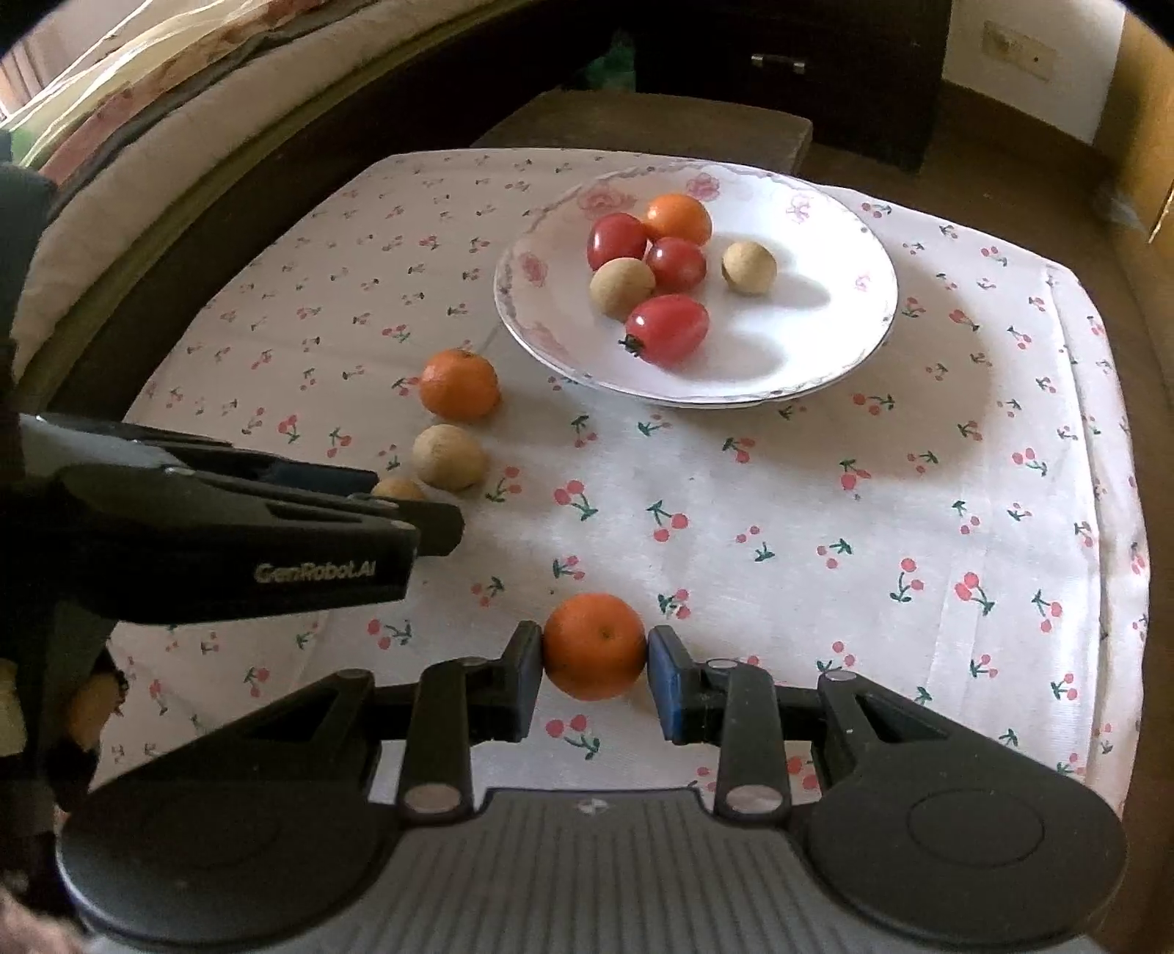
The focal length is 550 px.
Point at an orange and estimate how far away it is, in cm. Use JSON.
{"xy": [593, 637], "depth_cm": 14.0}
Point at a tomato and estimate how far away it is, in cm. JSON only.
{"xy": [666, 329], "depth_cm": 21.4}
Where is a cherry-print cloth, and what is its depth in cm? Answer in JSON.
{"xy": [931, 525], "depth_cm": 18.6}
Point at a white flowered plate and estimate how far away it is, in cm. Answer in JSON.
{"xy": [825, 316], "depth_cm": 22.9}
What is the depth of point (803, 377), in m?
0.208
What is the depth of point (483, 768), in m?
0.173
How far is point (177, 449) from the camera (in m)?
0.134
